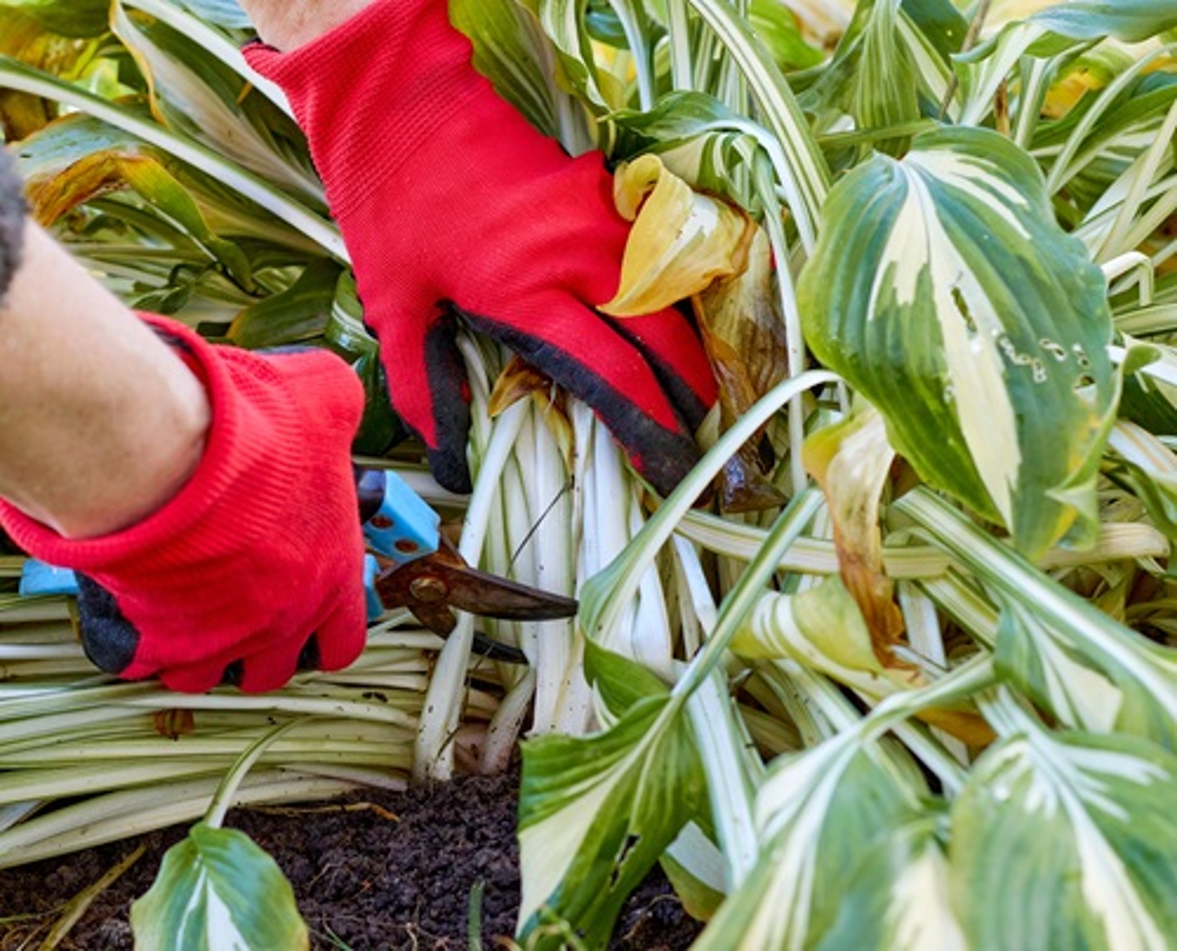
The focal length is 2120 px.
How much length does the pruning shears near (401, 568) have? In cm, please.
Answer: close to 20.5 centimeters
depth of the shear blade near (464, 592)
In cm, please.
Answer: Approximately 79.6 centimeters.
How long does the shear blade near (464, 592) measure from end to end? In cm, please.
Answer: Looks like 7.5 centimeters.
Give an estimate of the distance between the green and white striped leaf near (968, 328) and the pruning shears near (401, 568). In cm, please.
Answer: Roughly 24.3 centimeters.
